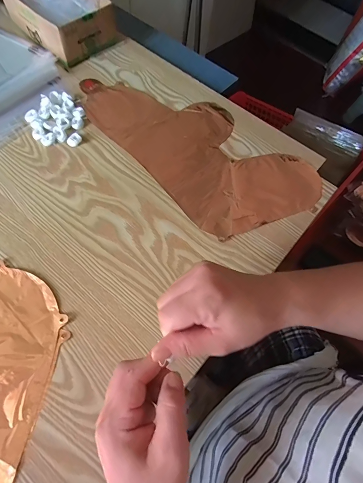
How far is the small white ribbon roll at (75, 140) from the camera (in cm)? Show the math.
Edge pixels: (79, 134), (69, 146)
Physical span: about 2.5 cm
Apparent span = sqrt((79 - 69)^2 + (146 - 134)^2) = 16 px
Focal length: about 300 px
Distance = focal length * physical span / apparent span = 300 * 2.5 / 16 = 46.9 cm
